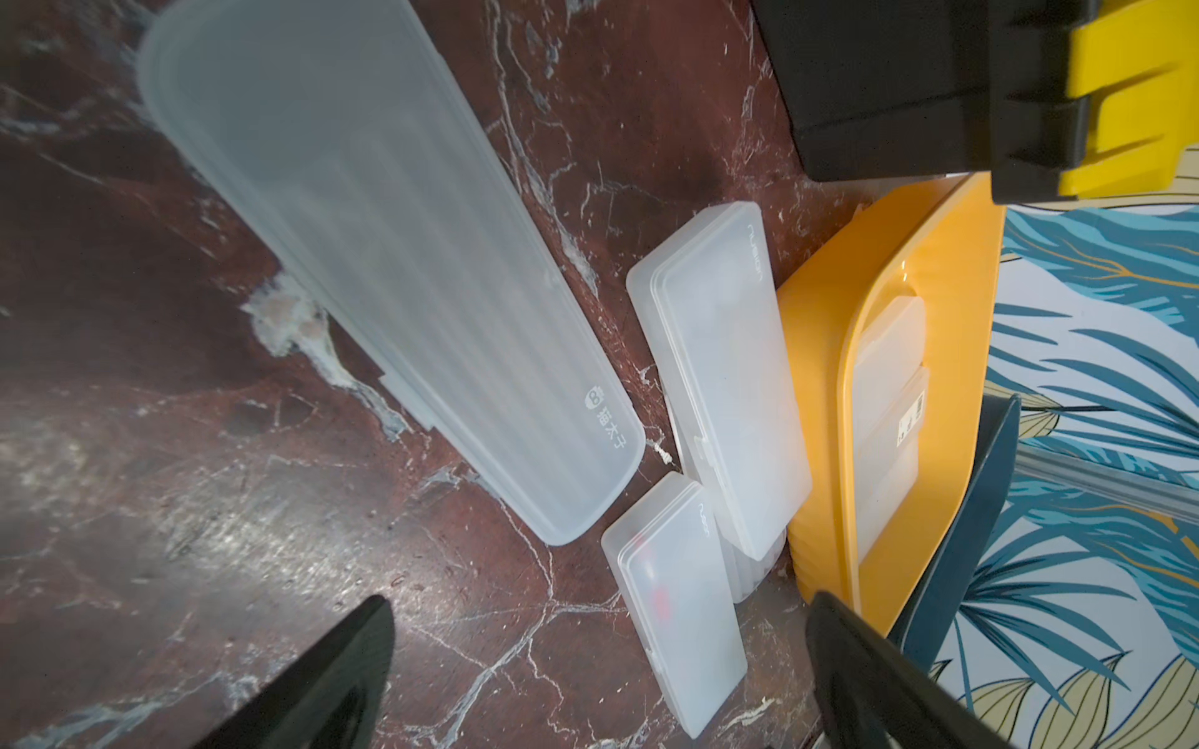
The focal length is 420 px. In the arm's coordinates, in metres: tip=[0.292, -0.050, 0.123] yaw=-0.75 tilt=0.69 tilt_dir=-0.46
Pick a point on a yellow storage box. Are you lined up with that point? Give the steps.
Yellow storage box: pixel (943, 256)
Going straight down, the gripper lands at: (438, 441)
Error right in the image ≈ 0.425 m
Error up in the image ≈ 0.063 m
Image right, in the arm's axes = (cos(yaw), sin(yaw)) = (cos(-0.75), sin(-0.75)) = (0.732, -0.682)
Image up, in the arm's axes = (-sin(yaw), cos(yaw)) = (0.682, 0.732)
Move = error right × image right + error up × image up = 0.425 × (0.732, -0.682) + 0.063 × (0.682, 0.732) = (0.354, -0.244) m
Goal = tip + move = (0.292, -0.050) + (0.354, -0.244) = (0.646, -0.294) m
Length of the move = √(0.354² + (-0.244)²) = 0.430 m
Lined up (within 0.02 m)? 0.430 ≥ 0.02, so no
